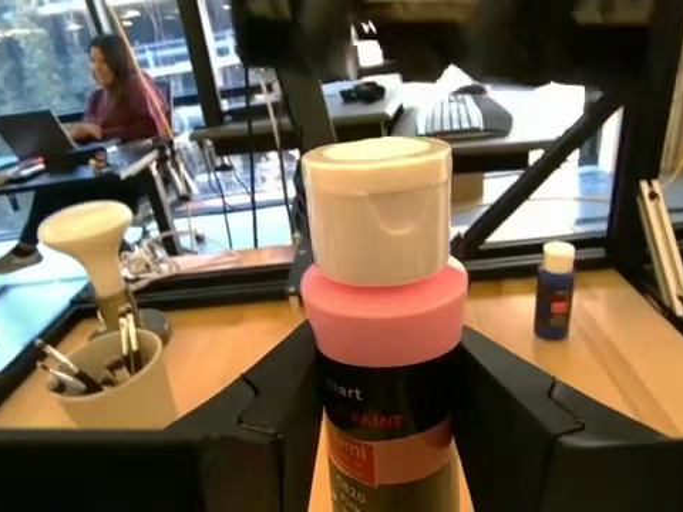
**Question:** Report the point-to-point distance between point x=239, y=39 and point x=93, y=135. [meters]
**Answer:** 2.240 m.

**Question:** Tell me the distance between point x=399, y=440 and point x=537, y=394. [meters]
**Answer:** 0.028 m.

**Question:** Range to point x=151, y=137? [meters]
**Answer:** 2.185 m.

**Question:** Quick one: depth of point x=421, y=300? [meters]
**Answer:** 0.079 m.

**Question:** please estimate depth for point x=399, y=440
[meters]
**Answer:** 0.085 m.

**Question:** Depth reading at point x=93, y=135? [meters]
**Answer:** 2.118 m.

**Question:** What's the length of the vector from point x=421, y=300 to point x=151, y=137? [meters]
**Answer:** 2.369 m.

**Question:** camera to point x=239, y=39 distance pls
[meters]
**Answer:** 0.222 m.

